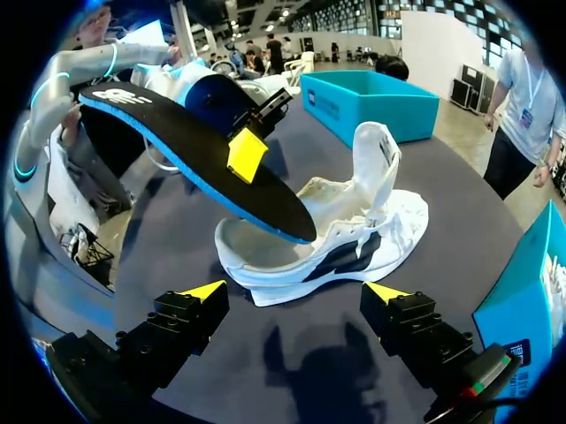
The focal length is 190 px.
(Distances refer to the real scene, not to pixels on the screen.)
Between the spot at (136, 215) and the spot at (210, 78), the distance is 461mm.
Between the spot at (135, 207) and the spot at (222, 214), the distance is 361mm.
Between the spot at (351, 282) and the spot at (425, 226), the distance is 132mm.
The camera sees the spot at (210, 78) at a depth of 147mm.
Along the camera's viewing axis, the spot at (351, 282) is 230mm out.
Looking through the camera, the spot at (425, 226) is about 216mm away.
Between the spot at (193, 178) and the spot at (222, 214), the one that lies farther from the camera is the spot at (222, 214).
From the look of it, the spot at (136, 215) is 391mm from the camera.
